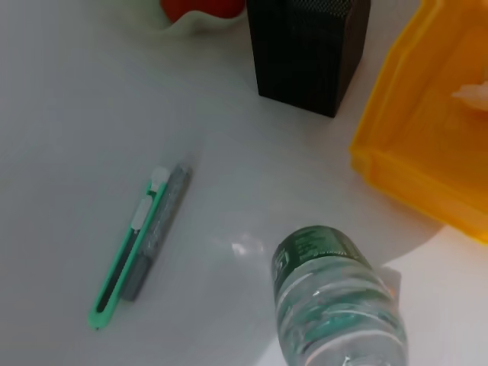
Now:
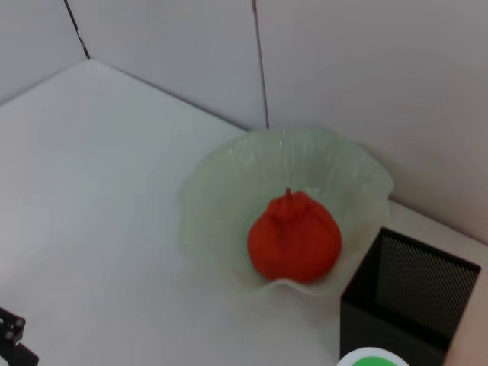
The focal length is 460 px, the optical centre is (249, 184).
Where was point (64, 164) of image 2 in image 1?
out of view
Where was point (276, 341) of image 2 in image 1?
[199, 86]
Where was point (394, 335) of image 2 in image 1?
[298, 23]
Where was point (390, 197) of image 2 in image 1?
out of view
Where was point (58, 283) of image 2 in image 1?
out of view
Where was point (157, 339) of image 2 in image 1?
[82, 102]
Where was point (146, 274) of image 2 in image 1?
[59, 48]
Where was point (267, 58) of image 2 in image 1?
out of view
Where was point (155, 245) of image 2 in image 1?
[62, 20]
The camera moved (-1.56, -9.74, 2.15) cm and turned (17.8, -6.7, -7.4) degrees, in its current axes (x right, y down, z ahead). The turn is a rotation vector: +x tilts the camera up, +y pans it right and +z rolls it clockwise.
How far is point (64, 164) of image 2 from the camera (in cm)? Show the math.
Match in image 1: out of view, so can't triangulate
Depth by eye: about 62.1 cm
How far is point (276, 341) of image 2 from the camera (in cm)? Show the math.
Match in image 1: (199, 86)
Lens distortion: small
Without the rotation = (199, 86) rotated by (-17.8, 6.7, 7.4) degrees = (257, 228)
Disparity in y = 228 - 341 = -113 px
Pixels from centre = 228 - 184 = 44 px
Depth = (focal length * move down - pixels from centre * move ahead) / disparity = (460 * (-9.74) - 44 * 2.15) / (-113) = (-4480.4 - 94.6) / (-113) = -4575 / (-113) = 40.5 cm
